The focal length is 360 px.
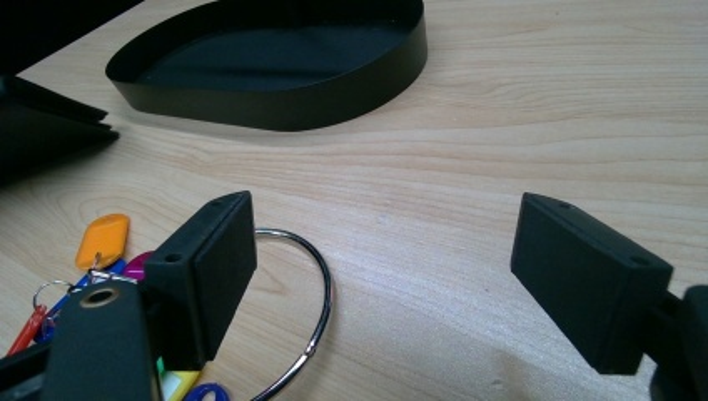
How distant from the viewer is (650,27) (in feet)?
0.705

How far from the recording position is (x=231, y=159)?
0.742 ft

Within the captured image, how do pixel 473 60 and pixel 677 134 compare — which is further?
pixel 473 60

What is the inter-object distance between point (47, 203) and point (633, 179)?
0.337 metres

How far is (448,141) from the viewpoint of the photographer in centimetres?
19.0

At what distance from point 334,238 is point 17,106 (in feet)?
0.746

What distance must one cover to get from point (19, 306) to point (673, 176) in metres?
0.306

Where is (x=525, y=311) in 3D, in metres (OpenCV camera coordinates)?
(0.058, 0.038, 0.123)

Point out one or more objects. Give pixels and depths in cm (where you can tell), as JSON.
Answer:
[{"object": "ring", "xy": [313, 308]}, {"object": "orange tag", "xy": [102, 239], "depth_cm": 19.1}]

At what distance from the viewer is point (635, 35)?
0.700 feet

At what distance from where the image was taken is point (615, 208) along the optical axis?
0.140 meters

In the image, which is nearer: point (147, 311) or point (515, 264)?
point (147, 311)

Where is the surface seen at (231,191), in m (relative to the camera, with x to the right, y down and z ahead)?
(-0.069, -0.005, 0.205)

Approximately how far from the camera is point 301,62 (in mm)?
297

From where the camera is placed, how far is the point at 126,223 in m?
0.204

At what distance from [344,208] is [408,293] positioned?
55mm

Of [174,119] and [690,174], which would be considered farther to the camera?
[174,119]

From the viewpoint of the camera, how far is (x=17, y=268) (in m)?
0.205
